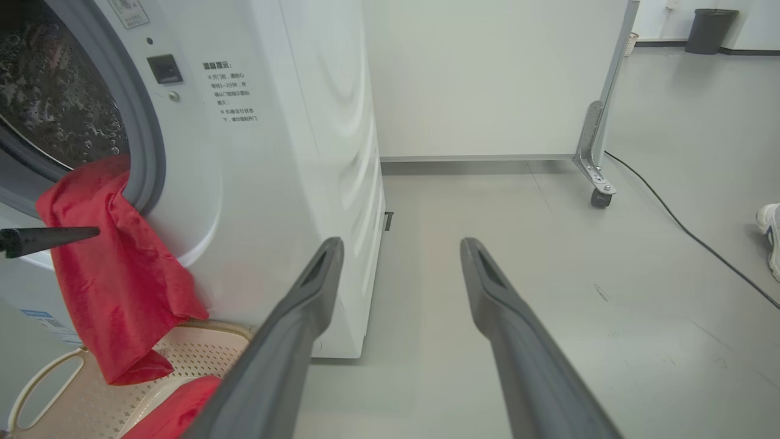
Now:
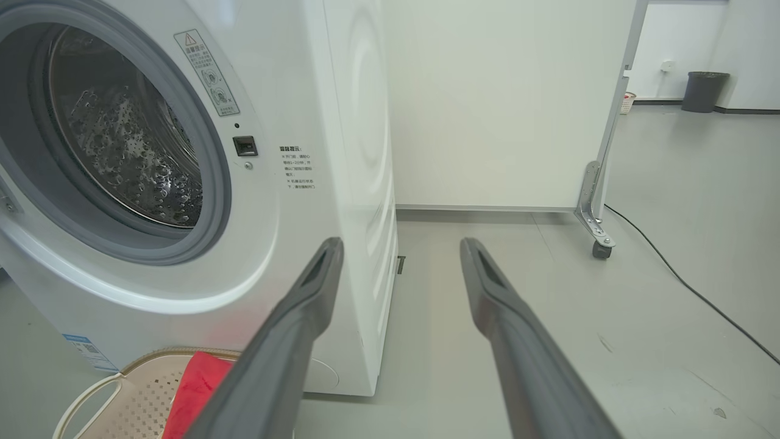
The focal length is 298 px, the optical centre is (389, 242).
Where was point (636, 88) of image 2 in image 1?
[639, 27]
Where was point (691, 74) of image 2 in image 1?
[697, 12]
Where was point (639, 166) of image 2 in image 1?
[641, 110]
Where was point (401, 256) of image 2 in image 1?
[388, 212]
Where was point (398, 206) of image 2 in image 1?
[383, 158]
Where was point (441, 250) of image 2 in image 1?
[430, 205]
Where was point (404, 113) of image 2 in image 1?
[384, 49]
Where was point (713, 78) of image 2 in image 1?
[720, 16]
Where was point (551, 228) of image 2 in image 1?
[548, 177]
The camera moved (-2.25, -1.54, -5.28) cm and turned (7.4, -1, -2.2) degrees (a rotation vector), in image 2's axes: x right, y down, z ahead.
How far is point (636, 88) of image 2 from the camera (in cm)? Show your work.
Match in image 1: (639, 27)
Lens distortion: too large to triangulate
Depth ≈ 254.9 cm
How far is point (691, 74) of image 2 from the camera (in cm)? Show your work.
Match in image 1: (697, 12)
Lens distortion: too large to triangulate
Depth ≈ 208.5 cm
